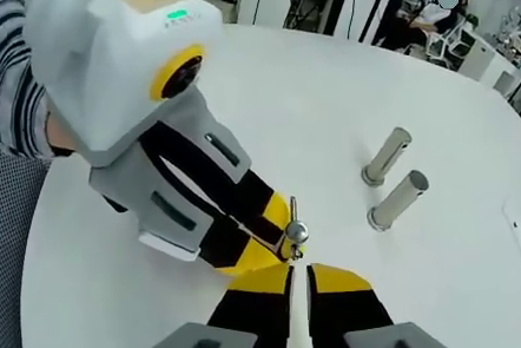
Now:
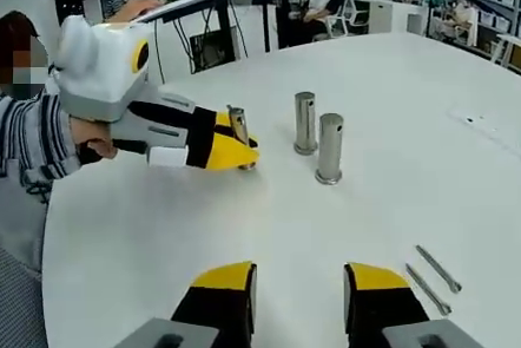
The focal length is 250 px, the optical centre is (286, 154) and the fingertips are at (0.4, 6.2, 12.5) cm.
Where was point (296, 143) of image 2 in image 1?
[366, 168]
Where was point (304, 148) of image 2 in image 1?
[372, 178]
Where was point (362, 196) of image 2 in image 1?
[397, 257]
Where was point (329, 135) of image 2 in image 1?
[409, 193]
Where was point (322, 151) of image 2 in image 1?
[390, 200]
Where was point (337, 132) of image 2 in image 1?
[416, 195]
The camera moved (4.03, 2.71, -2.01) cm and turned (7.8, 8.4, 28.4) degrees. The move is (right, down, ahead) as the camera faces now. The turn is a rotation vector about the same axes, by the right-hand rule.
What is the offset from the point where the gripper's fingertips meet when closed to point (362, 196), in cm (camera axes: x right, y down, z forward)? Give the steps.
In image 1: (397, 257)
Lens distortion: too large to triangulate
Depth by eye ~ 21.7 cm
Right of the camera ~ 6.9 cm
Down from the camera ~ 3.8 cm
Offset = (right, down, depth) - fingertips = (6.9, 3.8, 21.7) - (0.4, 6.2, 12.5) = (6.5, -2.4, 9.2) cm
Would closing now pinch that exact spot? no
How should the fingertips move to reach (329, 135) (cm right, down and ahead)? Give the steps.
In image 1: (409, 193)
Lens distortion: too large to triangulate
Depth by eye ~ 20.1 cm
Right of the camera = (x - centre x) * depth / focal length = (329 - 286) * 20.1 / 250 = 3.5 cm
Down from the camera = (y - centre y) * depth / focal length = (135 - 154) * 20.1 / 250 = -1.5 cm
Offset = (right, down, depth) - fingertips = (3.5, -1.5, 20.1) - (0.4, 6.2, 12.5) = (3.1, -7.7, 7.6) cm
Would closing now pinch that exact spot? no
